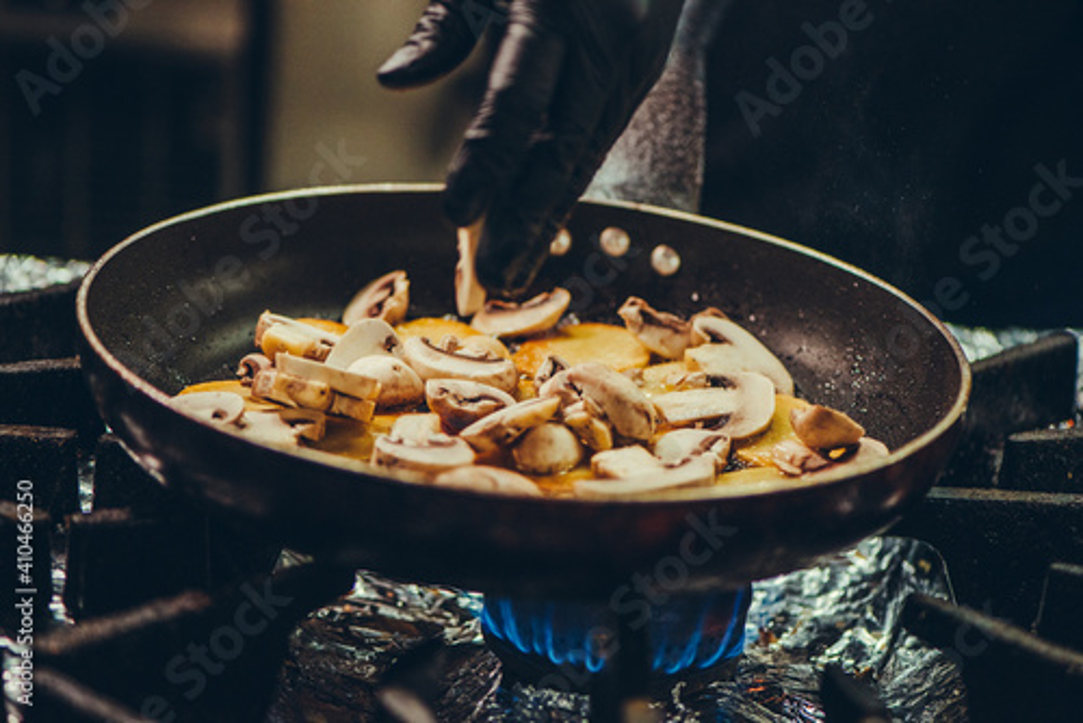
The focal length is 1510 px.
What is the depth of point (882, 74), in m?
0.665
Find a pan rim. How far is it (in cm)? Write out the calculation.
Location: (538, 501)
Edge pixels: (76, 299), (967, 403)
Size in the image = sqrt((967 - 76)^2 + (403 - 299)^2) = 897 px
True size: about 24.6 cm
Depth = focal length * true size / size in the image = 1510 * 24.6 / 897 = 41.4 cm
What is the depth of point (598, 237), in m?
0.680
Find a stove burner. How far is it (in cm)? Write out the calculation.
Location: (598, 641)
Edge pixels: (488, 639), (744, 633)
Size in the image = sqrt((744 - 488)^2 + (639 - 633)^2) = 256 px
True size: about 8.2 cm
Depth = focal length * true size / size in the image = 1510 * 8.2 / 256 = 48.4 cm
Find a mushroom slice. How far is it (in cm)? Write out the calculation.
Location: (650, 481)
Edge pixels: (577, 494), (713, 468)
Size in the image = sqrt((713 - 577)^2 + (494 - 468)^2) = 138 px
True size: about 4.2 cm
Depth = focal length * true size / size in the image = 1510 * 4.2 / 138 = 46.0 cm
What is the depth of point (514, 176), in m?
0.472
